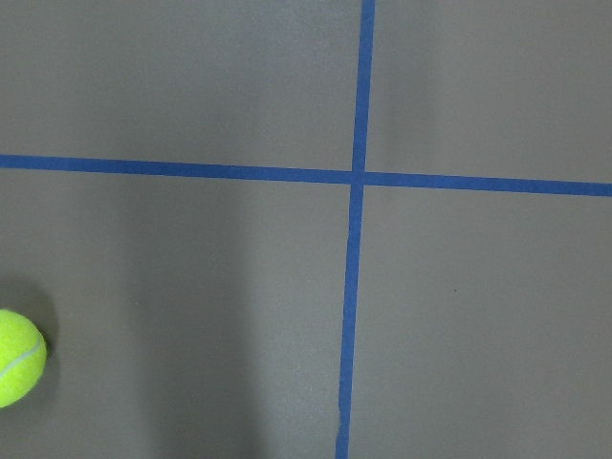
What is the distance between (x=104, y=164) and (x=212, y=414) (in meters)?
0.213

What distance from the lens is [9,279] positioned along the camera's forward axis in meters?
0.341

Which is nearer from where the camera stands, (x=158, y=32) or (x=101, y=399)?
(x=158, y=32)

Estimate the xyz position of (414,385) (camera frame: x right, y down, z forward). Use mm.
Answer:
(87, 126, 353)

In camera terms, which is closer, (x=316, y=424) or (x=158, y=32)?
(x=158, y=32)

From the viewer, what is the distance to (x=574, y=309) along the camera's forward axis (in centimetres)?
34.9

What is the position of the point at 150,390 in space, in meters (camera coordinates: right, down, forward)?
(-0.123, 0.129, 0.350)

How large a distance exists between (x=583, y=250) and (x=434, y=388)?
160mm

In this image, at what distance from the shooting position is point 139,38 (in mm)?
328

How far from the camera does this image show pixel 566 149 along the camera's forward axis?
338 millimetres

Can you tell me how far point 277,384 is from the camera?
0.351 metres

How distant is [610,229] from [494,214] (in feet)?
0.303

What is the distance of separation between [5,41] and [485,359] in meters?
0.442

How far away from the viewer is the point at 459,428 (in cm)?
35.6

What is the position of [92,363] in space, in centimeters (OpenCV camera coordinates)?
(-16.9, 10.7, 34.7)

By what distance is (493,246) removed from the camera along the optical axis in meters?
0.344

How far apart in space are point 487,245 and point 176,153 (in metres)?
0.250

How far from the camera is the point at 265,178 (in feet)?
1.107

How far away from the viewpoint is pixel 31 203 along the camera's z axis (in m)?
0.336

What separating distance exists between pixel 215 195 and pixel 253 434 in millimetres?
193
